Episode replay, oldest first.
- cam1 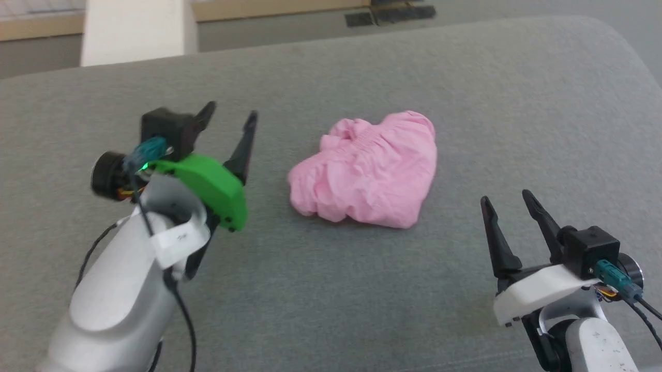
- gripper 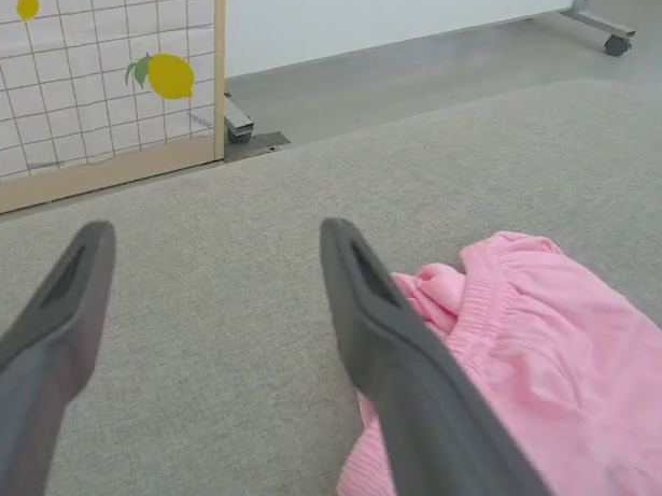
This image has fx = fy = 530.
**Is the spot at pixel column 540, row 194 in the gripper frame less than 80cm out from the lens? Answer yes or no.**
yes

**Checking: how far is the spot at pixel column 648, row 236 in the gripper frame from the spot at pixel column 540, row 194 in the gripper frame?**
7.1cm

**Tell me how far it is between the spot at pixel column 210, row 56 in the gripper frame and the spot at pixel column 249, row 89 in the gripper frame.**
36.5cm

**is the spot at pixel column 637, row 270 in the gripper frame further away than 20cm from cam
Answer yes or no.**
yes

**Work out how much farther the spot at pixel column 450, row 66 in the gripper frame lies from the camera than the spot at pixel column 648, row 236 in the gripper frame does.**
102.0cm

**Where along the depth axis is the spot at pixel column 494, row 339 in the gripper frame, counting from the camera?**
25.3cm

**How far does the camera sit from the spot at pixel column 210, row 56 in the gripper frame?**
84.4cm

